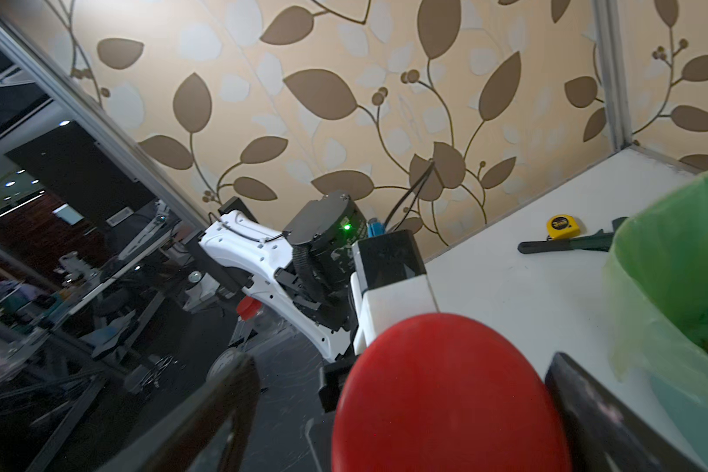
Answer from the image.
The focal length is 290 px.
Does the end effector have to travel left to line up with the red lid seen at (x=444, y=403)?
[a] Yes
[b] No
b
